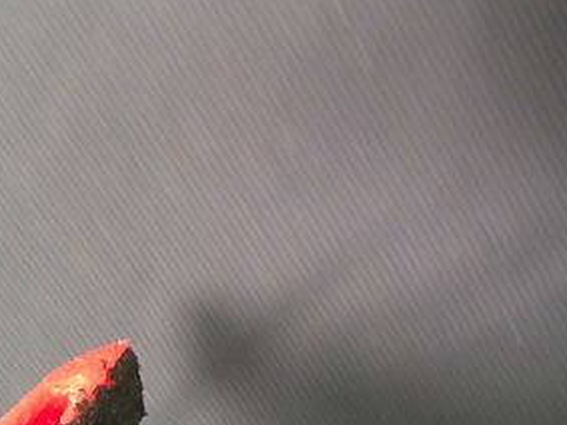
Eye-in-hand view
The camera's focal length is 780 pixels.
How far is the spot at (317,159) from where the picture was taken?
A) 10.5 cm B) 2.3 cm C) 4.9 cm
A
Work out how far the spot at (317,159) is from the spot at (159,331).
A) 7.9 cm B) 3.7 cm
B
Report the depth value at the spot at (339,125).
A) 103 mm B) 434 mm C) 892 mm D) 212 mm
A
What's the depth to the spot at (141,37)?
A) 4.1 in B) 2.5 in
A
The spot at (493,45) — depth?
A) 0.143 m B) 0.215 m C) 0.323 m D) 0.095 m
D
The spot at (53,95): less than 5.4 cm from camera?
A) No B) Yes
A
